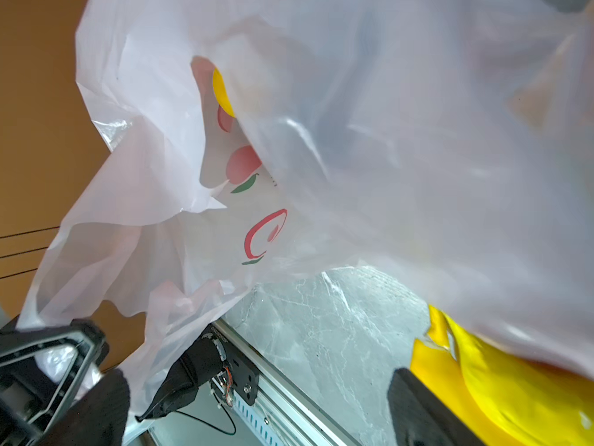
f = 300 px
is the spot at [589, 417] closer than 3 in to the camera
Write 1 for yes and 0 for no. 0
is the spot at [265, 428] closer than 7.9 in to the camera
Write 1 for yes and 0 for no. 0
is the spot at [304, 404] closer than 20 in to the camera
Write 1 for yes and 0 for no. 1
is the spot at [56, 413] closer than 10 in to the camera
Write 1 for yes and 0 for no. 1
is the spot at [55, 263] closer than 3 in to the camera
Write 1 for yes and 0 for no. 0
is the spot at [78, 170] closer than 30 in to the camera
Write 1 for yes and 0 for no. 1
